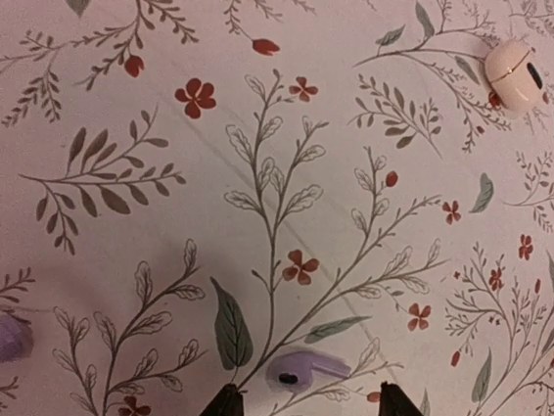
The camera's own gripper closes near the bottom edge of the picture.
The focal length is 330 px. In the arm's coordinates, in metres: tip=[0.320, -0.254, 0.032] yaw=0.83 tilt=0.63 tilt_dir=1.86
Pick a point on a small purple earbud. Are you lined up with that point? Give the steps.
Small purple earbud: at (290, 371)
Where the gripper would land if lowered vertically: (283, 368)
Error right in the picture: about 0.003 m
Error up in the picture: about -0.002 m
Picture right, in the arm's axes = (cos(yaw), sin(yaw)) = (cos(0.83), sin(0.83)) = (0.675, 0.738)
Picture up, in the arm's axes = (-sin(yaw), cos(yaw)) = (-0.738, 0.675)
Move = error right * picture right + error up * picture up = 0.003 * (0.675, 0.738) + (-0.002) * (-0.738, 0.675) = (0.004, 0.001) m
Goal = tip + move = (0.320, -0.254) + (0.004, 0.001) = (0.324, -0.253) m
Distance to move = sqrt(0.004^2 + 0.001^2) = 0.004 m
Lined up (within 0.02 m)? 0.004 < 0.02, so yes
